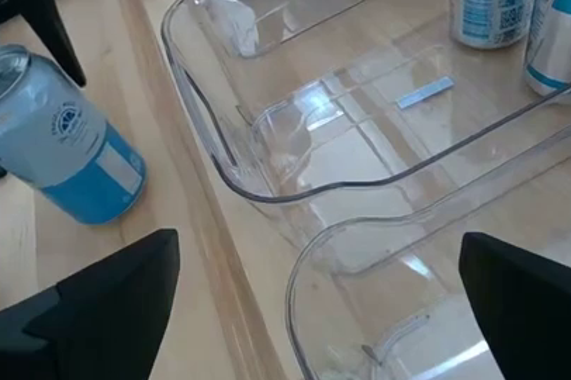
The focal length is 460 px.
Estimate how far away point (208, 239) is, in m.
0.295
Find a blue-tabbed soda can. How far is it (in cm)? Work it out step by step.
Pixel: (21, 113)
Endpoints: (18, 176), (80, 91)
Apparent size = √((80 − 18)² + (176 − 91)²) = 105 px
True size ≈ 6.3 cm
Distance from the camera = focal length × true size / apparent size = 460 × 6.3 / 105 = 27.6 cm
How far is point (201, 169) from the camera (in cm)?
33.1
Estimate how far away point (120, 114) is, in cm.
39.6
